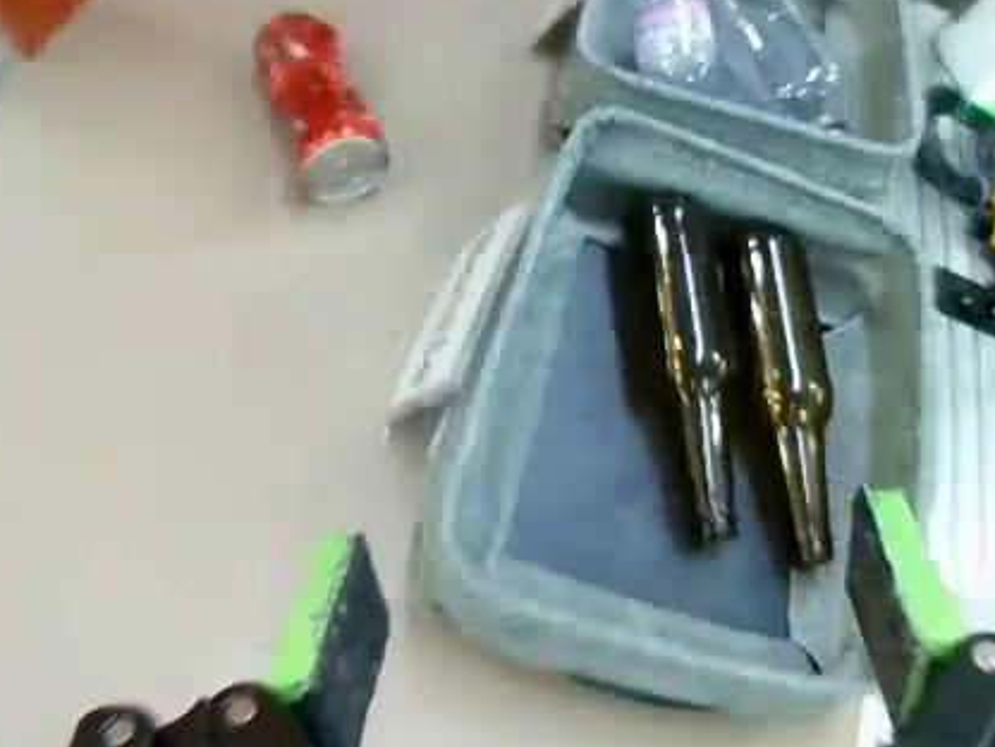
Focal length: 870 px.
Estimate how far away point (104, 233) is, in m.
0.431
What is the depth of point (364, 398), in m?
0.429
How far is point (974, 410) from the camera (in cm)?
72.0
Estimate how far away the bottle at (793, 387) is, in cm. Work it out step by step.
Physical size ≈ 18.9 cm
Edge pixels: (761, 228), (829, 558)
Size in the image = sqrt((829 - 761)^2 + (558 - 228)^2) = 337 px
Distance = focal length * physical size / size in the image = 870 * 18.9 / 337 = 48.8 cm
